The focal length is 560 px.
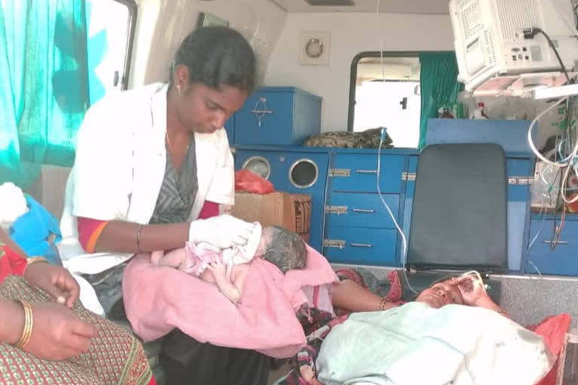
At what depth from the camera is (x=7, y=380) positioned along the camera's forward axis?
89 cm

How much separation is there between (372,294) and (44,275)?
143cm

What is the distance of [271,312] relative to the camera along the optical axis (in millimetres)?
1712

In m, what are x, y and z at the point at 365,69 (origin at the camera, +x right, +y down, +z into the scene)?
(0.60, -0.96, 4.38)

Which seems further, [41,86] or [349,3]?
[349,3]

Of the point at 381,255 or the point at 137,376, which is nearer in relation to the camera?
the point at 137,376

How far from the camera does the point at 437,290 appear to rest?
2.14 metres

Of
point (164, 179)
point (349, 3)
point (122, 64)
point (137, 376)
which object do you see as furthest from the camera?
point (349, 3)

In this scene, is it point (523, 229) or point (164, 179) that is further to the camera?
point (523, 229)

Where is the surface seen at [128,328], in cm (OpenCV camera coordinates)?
(-48, 41, 169)

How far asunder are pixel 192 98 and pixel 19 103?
978 mm

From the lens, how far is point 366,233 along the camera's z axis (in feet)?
12.0

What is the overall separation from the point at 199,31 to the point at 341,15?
2.80m

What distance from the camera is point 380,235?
3.62m

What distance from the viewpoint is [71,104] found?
8.68 ft

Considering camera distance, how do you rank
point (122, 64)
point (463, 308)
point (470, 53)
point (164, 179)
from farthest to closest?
point (122, 64), point (470, 53), point (164, 179), point (463, 308)

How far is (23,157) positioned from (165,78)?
1282 mm

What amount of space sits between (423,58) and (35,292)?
11.7ft

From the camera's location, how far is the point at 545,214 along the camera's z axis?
135 inches

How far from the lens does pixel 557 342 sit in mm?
1688

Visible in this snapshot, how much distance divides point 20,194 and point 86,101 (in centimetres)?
108

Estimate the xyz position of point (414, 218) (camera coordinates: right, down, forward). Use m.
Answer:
(0.73, 0.15, 3.27)

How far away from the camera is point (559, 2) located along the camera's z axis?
85.1 inches
